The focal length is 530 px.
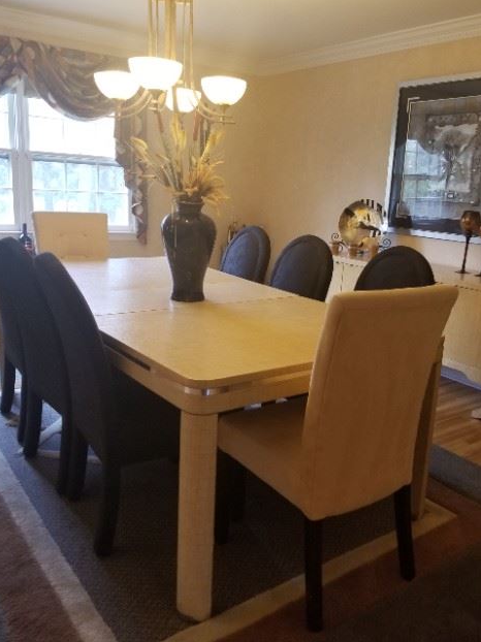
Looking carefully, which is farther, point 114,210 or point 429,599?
point 114,210

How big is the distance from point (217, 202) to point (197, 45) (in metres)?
3.05

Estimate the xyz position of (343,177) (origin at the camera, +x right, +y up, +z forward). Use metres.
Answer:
(0.86, 1.20, 4.40)

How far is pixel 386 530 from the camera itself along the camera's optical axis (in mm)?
1978

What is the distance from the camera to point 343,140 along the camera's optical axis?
4372mm

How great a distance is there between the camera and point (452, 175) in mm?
3594

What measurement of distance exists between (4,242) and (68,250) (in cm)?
131

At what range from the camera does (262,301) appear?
2.35 metres

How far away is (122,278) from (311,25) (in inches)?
96.0

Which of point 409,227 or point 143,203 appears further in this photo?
point 143,203

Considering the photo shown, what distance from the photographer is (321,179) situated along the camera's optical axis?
4.60 m

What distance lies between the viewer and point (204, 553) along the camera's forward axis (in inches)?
58.1

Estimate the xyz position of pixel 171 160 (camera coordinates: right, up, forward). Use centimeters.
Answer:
(-26, 61, 201)

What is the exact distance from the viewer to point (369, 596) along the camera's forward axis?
5.37 feet

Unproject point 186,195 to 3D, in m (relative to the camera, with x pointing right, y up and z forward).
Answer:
(-0.21, 0.49, 2.07)

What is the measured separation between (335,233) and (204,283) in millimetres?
2096

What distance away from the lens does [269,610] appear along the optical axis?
1565 millimetres

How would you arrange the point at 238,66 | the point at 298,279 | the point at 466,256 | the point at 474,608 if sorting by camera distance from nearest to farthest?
the point at 474,608, the point at 298,279, the point at 466,256, the point at 238,66

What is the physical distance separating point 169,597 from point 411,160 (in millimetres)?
3333

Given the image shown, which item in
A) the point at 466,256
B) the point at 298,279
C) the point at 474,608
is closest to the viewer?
the point at 474,608

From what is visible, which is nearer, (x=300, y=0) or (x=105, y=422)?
(x=105, y=422)

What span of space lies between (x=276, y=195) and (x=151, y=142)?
127 cm

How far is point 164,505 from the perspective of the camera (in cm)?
204
